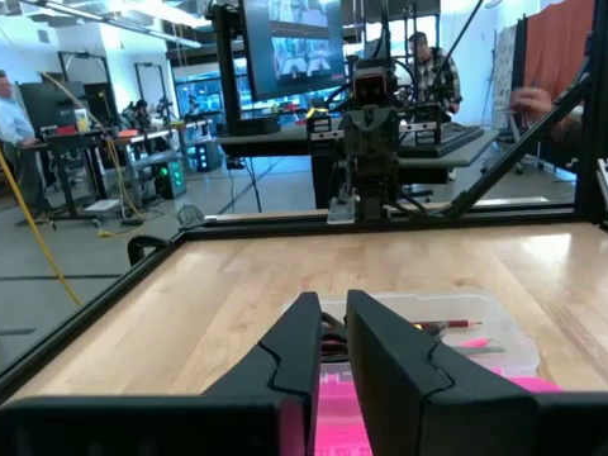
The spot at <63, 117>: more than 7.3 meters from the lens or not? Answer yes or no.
no
